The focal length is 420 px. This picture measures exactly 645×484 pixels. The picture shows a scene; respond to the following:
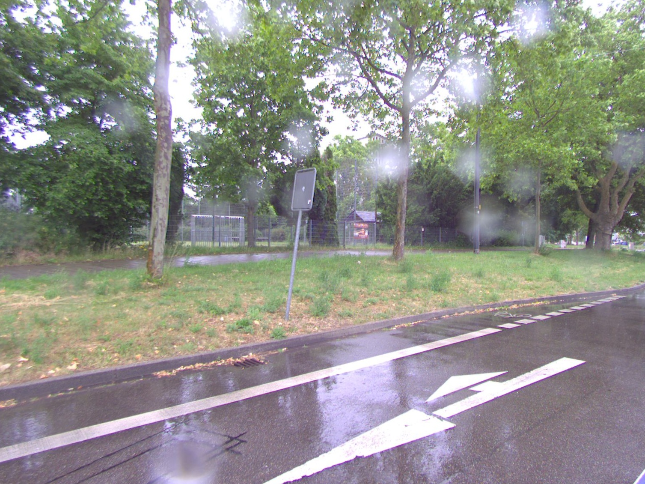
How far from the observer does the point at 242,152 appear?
66.6 feet

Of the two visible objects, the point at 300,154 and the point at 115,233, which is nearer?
the point at 115,233

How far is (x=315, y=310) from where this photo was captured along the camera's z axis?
757 cm

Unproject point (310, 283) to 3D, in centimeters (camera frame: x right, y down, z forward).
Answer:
(-27, 91, 970)

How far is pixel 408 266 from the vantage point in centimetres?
1270

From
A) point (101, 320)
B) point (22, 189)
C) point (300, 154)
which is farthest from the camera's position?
point (300, 154)

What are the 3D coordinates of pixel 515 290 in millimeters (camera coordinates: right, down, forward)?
(5213, 1260, 11310)

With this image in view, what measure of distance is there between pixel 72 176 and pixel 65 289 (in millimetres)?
7626

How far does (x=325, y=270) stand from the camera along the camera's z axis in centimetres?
1034

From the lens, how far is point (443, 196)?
29.1 m

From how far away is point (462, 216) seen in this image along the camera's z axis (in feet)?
101

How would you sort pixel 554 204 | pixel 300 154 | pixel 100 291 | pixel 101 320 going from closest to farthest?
1. pixel 101 320
2. pixel 100 291
3. pixel 300 154
4. pixel 554 204

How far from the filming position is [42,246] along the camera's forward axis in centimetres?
1335

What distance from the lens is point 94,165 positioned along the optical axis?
13.8m

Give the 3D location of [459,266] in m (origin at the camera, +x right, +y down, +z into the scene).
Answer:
(4.82, 0.82, 14.73)

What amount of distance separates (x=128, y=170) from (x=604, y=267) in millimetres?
20566

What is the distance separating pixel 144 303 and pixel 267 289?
250cm

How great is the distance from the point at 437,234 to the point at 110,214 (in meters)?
21.3

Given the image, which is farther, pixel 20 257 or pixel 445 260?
pixel 445 260

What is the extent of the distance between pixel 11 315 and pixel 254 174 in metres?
12.0

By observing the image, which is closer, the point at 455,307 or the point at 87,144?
the point at 455,307

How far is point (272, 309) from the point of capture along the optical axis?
24.2 ft

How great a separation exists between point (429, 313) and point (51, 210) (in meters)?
11.8
